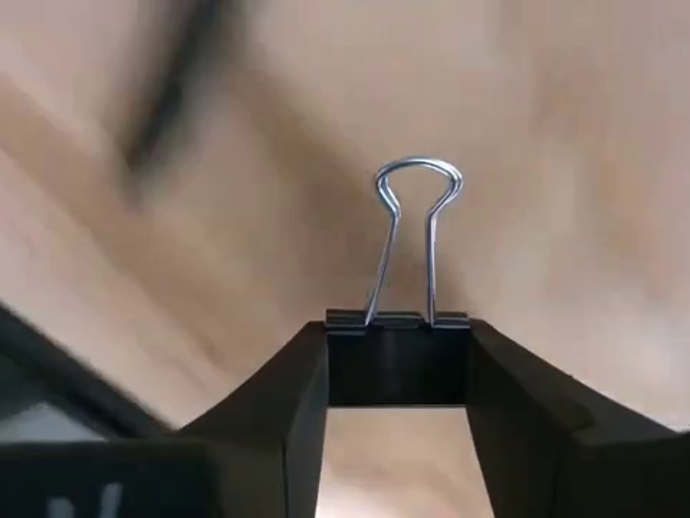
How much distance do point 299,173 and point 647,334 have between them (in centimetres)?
10.7

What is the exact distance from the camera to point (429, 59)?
0.314ft

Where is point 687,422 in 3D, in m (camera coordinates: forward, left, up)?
(0.146, -0.110, -0.052)

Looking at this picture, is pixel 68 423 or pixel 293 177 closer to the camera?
pixel 293 177

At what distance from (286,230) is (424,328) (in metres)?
0.04

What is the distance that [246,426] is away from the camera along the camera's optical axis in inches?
2.38

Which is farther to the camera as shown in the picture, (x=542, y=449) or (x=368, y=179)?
(x=368, y=179)

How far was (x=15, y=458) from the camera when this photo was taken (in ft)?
0.11

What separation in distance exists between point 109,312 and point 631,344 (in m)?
0.14

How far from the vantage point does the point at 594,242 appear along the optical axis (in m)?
0.12

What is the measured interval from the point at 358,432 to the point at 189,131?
101 mm

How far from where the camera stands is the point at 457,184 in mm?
108

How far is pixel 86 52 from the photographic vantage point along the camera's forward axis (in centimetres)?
9.4

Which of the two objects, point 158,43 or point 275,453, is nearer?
point 275,453

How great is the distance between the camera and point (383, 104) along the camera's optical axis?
0.10 meters

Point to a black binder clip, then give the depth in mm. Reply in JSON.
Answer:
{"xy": [397, 357], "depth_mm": 99}

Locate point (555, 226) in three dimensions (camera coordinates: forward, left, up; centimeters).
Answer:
(11.4, -5.2, 0.8)

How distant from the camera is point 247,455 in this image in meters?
0.05
